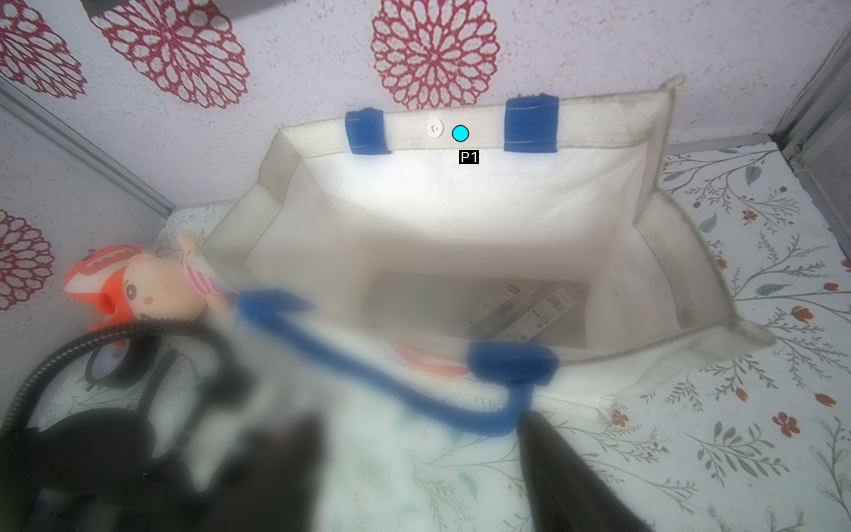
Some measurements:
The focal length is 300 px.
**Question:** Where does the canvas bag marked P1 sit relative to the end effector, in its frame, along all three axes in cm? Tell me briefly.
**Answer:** The canvas bag marked P1 is 3cm right, 7cm up and 20cm forward.

